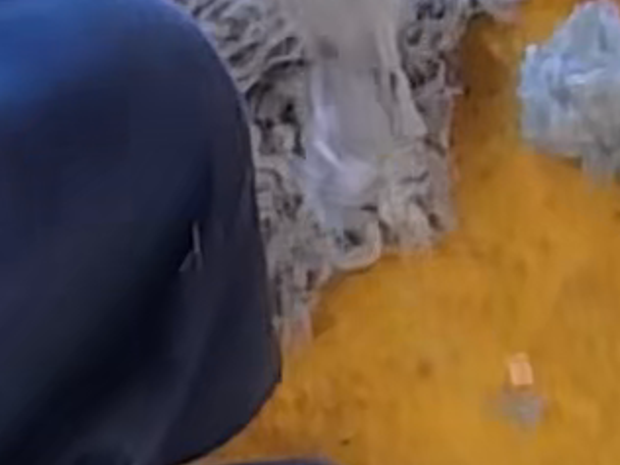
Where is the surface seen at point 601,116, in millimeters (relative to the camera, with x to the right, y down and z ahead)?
(211, -84, 982)

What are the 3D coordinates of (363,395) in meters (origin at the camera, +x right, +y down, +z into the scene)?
(0.037, 0.110, 0.910)

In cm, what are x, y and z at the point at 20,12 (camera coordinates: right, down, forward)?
(-9.2, -7.0, 42.9)

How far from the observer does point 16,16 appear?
0.428 metres

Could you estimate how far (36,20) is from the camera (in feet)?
1.396

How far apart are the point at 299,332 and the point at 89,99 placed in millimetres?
528

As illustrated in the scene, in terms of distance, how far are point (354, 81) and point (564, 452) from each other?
0.317 meters

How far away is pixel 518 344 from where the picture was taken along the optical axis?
932mm

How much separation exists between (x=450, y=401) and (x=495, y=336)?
2.30 inches

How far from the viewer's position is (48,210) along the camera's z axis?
15.61 inches

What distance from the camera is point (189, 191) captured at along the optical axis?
41.3cm

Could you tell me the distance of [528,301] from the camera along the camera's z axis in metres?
0.951

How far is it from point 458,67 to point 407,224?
16.0 cm

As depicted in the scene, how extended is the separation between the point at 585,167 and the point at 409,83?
0.166m

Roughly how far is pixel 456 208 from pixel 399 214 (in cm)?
4.3

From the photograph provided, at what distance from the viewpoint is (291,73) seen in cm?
91.7

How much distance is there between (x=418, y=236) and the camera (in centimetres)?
96.4

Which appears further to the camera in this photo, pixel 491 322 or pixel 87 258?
pixel 491 322

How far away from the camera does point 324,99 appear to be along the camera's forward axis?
73.3 centimetres
